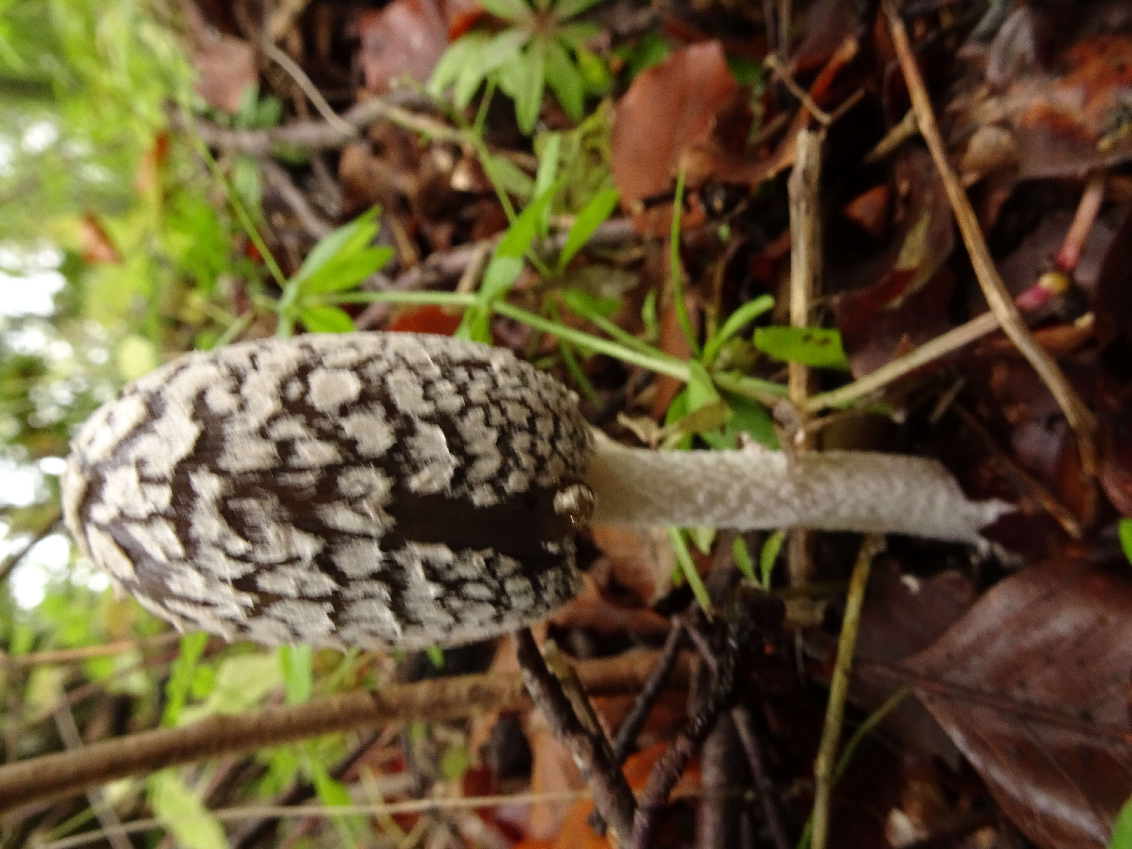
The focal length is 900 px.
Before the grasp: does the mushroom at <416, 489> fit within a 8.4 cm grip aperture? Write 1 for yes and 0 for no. 1
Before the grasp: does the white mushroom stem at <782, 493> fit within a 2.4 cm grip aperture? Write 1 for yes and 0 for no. 1
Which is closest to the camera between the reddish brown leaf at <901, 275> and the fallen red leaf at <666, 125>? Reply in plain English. Weighing the reddish brown leaf at <901, 275> against the fallen red leaf at <666, 125> for camera distance, the nearer is the reddish brown leaf.
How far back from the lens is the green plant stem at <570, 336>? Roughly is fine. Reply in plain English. The green plant stem at <570, 336> lies at roughly 0.17 m from the camera.
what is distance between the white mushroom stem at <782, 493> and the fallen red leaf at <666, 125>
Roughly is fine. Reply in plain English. The Euclidean distance from the white mushroom stem at <782, 493> to the fallen red leaf at <666, 125> measures 0.08 m.
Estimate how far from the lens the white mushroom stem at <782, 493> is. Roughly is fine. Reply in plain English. Measured from the camera, the white mushroom stem at <782, 493> is 0.16 m away.
